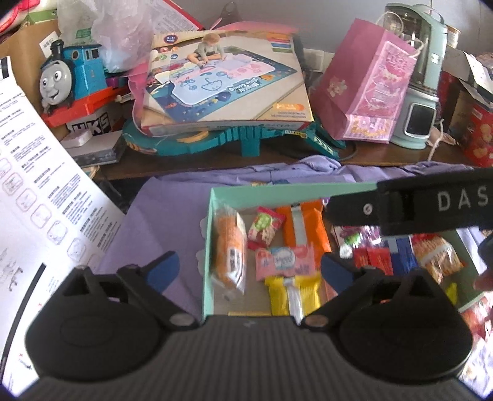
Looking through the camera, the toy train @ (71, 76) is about 297 millimetres away.
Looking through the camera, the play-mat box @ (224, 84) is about 378 millimetres away.
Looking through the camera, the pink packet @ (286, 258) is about 257 millimetres away.
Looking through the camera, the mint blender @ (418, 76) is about 402 millimetres away.
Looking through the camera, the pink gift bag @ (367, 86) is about 365 millimetres away.
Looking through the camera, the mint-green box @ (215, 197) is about 320 millimetres away.
